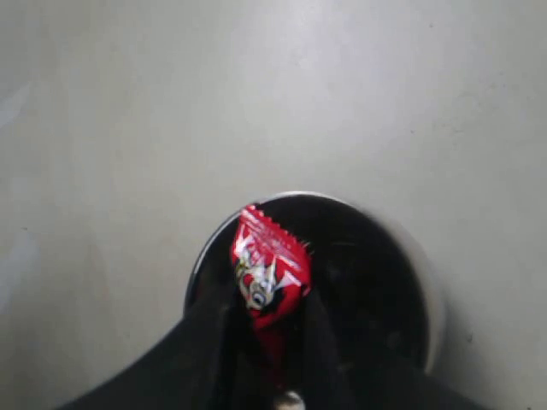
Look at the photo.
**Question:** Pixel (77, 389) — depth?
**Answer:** 0.224 meters

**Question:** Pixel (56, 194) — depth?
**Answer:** 0.262 meters

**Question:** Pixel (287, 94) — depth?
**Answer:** 0.216 meters

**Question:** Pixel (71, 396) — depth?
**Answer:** 0.225 meters

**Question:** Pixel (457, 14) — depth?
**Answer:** 0.191 meters

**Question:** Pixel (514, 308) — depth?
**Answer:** 0.158 meters

